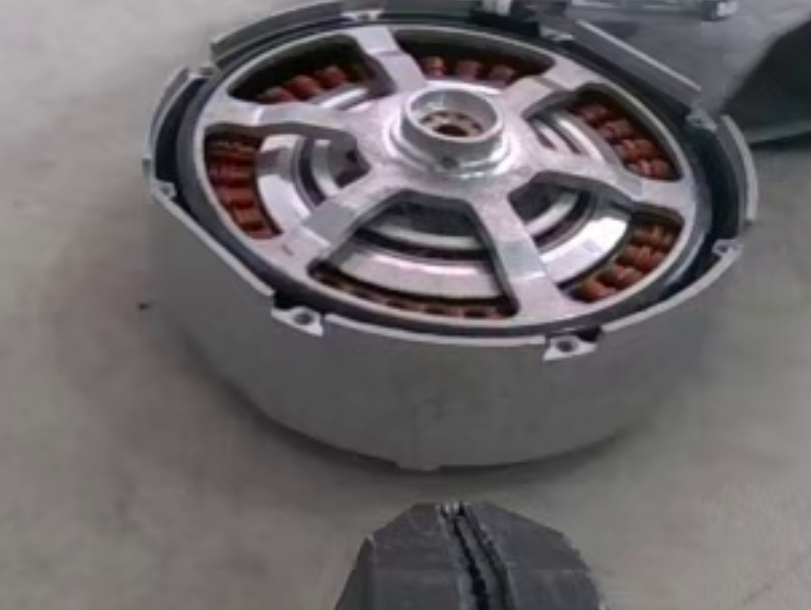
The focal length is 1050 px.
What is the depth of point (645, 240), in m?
0.16
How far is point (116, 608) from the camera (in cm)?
12.6
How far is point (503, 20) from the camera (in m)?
0.19
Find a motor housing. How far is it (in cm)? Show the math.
Pixel: (444, 243)
Edges: (162, 232), (742, 232)
Apparent span = 742 − 162 = 580 px
Real span ≈ 8.7 cm
Distance = focal length × real span ÷ apparent span = 1050 × 8.7 ÷ 580 = 15.8 cm
